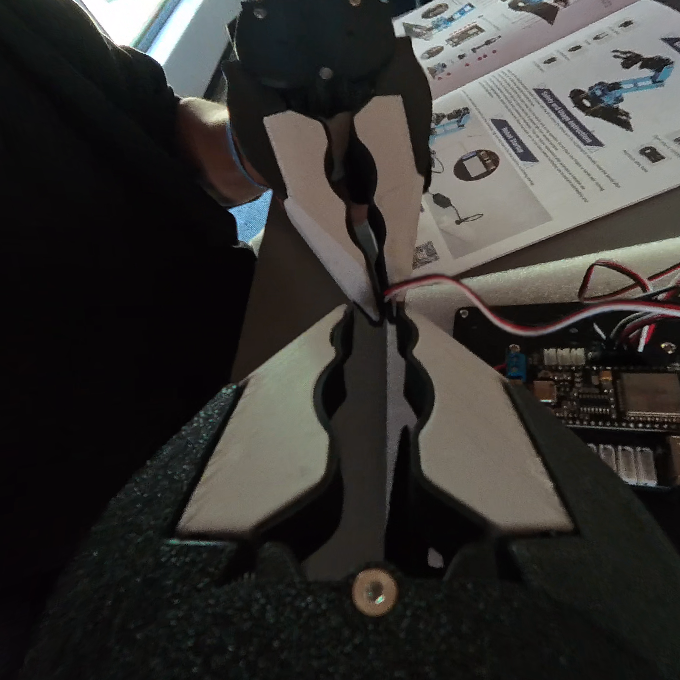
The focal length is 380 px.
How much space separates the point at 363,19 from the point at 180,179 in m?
0.234

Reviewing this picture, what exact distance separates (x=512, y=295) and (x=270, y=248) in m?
0.212

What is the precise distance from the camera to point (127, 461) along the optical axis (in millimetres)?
312

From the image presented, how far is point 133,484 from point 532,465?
0.245 feet

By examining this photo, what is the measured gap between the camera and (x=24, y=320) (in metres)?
0.253

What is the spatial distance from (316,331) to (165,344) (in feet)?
0.843

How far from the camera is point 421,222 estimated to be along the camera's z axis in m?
0.289

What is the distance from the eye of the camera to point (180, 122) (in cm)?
39.6

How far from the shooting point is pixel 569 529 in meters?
0.059

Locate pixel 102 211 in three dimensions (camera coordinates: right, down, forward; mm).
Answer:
(-170, -93, 302)

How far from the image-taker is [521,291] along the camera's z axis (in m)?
0.219

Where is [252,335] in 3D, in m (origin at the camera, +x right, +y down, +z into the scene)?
(-0.064, -0.003, 0.301)

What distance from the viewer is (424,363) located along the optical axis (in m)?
0.099

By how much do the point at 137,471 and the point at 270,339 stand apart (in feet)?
0.497

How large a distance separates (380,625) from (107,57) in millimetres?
437

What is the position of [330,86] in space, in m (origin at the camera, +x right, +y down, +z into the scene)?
(-0.003, -0.115, 0.177)

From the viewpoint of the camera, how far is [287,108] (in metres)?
0.176

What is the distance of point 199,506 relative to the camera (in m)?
0.069
